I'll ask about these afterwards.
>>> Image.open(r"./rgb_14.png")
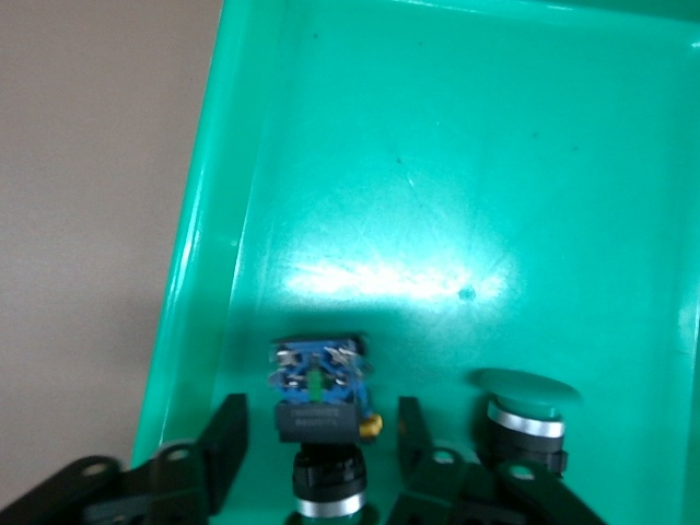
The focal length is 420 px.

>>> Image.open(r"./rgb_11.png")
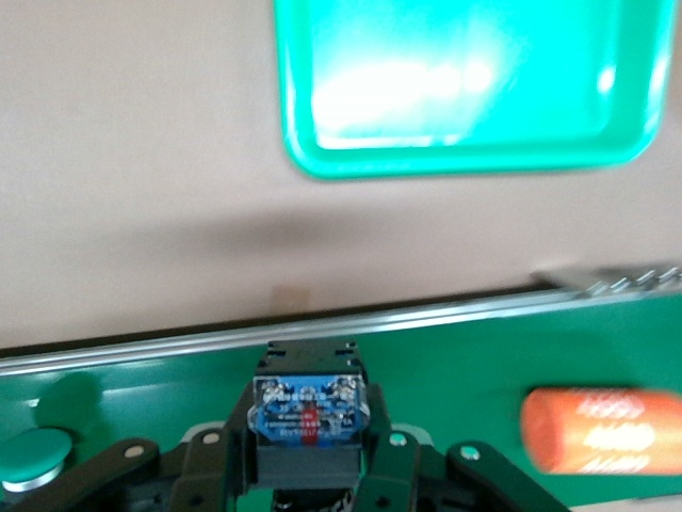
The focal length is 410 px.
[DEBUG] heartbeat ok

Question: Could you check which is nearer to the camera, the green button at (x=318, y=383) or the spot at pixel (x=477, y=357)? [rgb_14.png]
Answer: green button at (x=318, y=383)

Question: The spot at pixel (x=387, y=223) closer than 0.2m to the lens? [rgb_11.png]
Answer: no

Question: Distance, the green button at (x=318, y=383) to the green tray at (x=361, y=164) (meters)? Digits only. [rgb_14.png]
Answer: 0.102

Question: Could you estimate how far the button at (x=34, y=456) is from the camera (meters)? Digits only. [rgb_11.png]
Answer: 0.246

